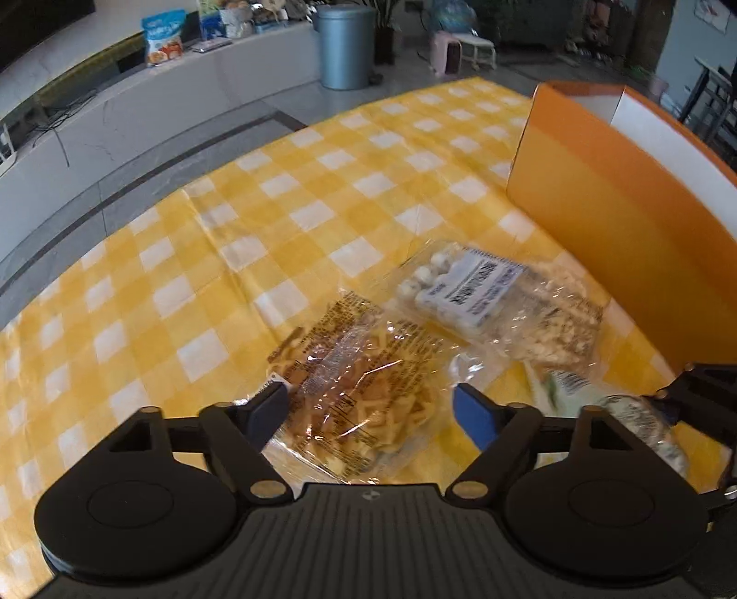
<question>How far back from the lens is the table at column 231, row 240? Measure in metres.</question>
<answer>0.233 metres</answer>
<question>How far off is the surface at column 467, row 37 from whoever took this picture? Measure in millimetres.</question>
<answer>1523 millimetres</answer>
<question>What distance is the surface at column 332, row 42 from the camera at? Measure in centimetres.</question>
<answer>109.6 centimetres</answer>
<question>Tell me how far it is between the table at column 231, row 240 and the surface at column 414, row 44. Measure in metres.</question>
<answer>2.305 metres</answer>
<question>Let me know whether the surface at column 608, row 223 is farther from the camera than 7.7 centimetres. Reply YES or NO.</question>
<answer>YES</answer>
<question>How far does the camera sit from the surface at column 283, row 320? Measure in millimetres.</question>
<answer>197 millimetres</answer>
